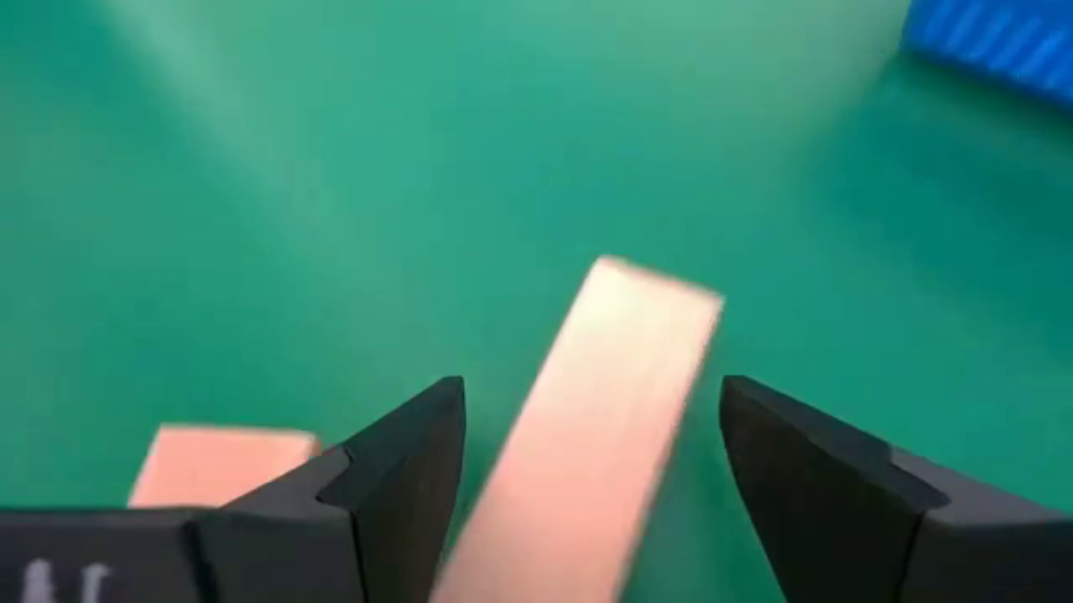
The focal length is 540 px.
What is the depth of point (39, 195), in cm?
16.7
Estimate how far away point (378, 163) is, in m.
0.168
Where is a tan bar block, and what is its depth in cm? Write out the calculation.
Position in the image: (587, 421)
Edge pixels: (516, 420), (656, 488)
Size in the image = √((656 - 516)² + (488 - 420)²) = 156 px
True size ≈ 3.1 cm
Distance from the camera = focal length × true size / size in the image = 540 × 3.1 / 156 = 10.7 cm
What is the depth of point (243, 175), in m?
0.168
